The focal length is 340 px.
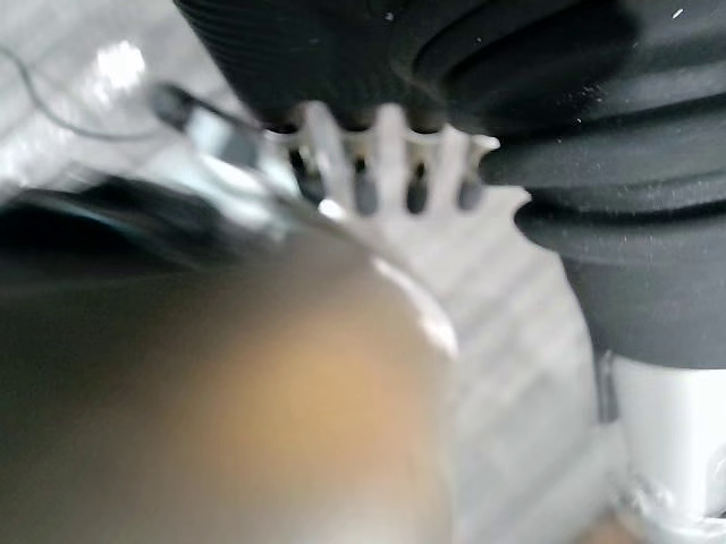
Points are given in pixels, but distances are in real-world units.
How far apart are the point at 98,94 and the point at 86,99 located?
18 mm

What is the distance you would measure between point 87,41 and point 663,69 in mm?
739

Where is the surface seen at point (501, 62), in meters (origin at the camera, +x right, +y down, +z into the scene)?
(0.019, -0.032, 0.051)

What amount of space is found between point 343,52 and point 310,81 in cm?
1.6

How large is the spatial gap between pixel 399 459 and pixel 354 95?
0.09m

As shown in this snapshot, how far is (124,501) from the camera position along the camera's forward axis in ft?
0.34

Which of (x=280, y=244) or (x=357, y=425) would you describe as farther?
(x=280, y=244)

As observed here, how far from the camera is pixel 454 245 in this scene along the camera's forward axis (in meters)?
0.60

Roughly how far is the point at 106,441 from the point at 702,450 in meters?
0.16

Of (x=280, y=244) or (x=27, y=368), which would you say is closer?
(x=27, y=368)

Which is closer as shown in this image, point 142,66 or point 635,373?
point 635,373

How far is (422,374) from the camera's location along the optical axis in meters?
0.10

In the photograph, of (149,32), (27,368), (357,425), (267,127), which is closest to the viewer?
(27,368)

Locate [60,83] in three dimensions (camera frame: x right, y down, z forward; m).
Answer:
(-0.470, -0.299, 0.509)

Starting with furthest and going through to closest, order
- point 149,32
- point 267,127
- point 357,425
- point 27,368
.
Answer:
1. point 149,32
2. point 267,127
3. point 357,425
4. point 27,368

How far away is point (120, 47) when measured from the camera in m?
0.52

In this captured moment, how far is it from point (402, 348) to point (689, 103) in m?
0.08

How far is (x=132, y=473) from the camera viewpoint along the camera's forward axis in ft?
0.36

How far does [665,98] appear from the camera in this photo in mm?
44

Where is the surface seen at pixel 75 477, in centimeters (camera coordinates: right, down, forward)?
(-8.7, 5.7, 10.0)

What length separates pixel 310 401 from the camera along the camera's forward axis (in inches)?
4.32

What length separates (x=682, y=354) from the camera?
6.1cm

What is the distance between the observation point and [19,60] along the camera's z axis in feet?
1.64
